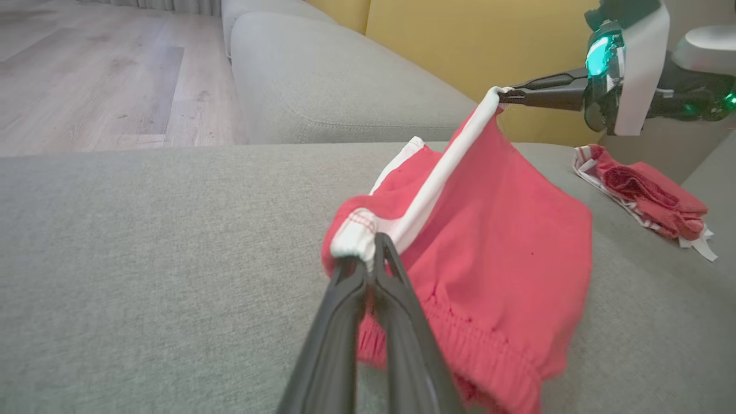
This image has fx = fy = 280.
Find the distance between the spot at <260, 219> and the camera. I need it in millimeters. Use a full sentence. The camera is separated from the spot at <260, 219> by 205 mm.
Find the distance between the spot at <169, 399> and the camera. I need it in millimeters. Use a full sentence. The camera is separated from the spot at <169, 399> by 115 mm.
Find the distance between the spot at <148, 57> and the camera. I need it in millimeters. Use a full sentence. The camera is separated from the spot at <148, 57> by 1458 mm.
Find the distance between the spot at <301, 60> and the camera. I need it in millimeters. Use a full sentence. The camera is separated from the spot at <301, 60> by 647 mm.
